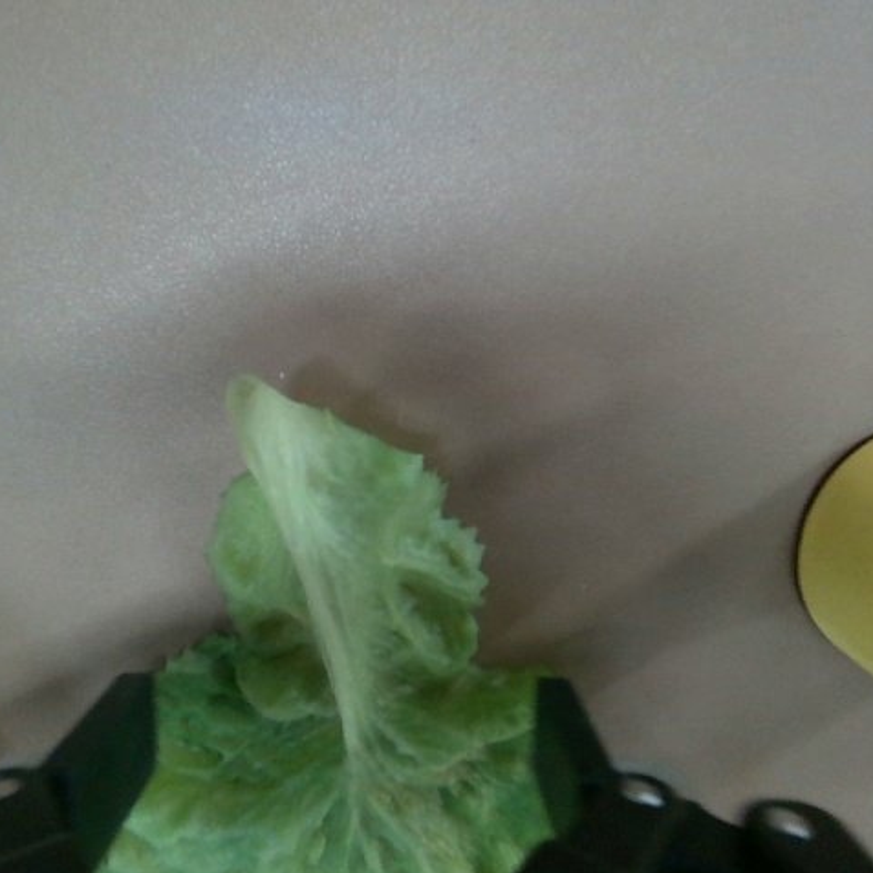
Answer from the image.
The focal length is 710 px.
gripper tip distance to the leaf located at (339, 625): 0.027 meters
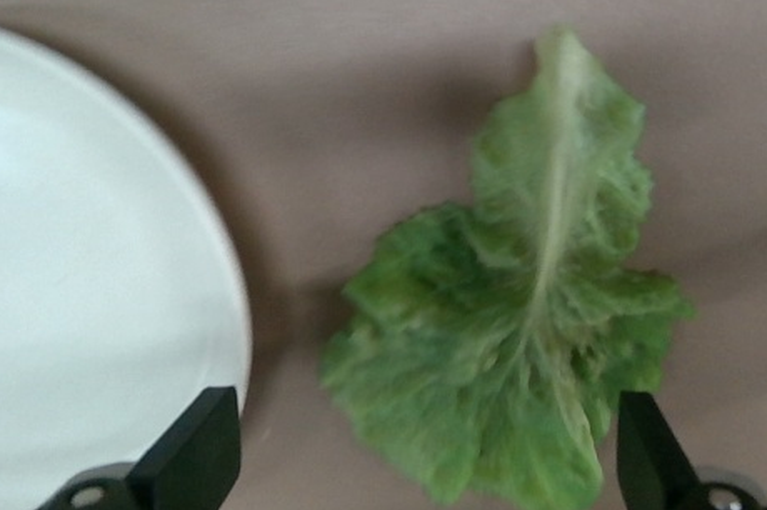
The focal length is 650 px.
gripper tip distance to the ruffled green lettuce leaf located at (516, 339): 0.059 meters
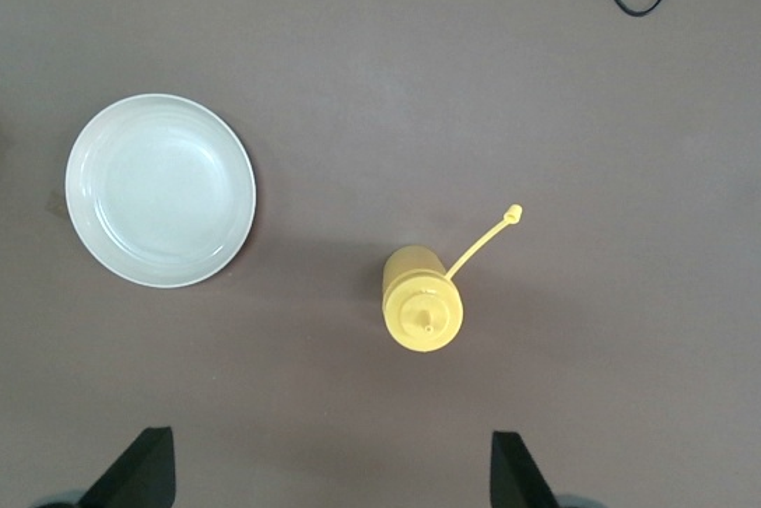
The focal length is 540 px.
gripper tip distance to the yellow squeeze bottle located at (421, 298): 0.259 meters
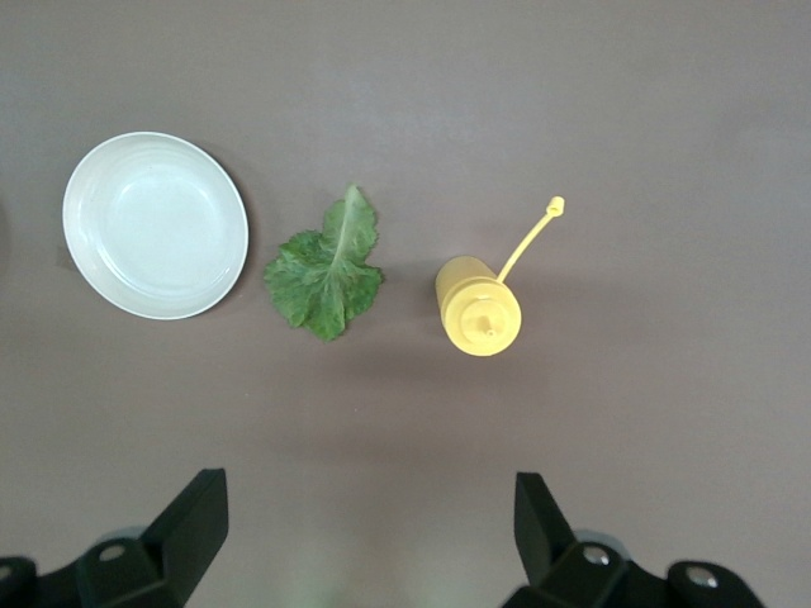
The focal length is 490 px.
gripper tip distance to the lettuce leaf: 0.392 meters
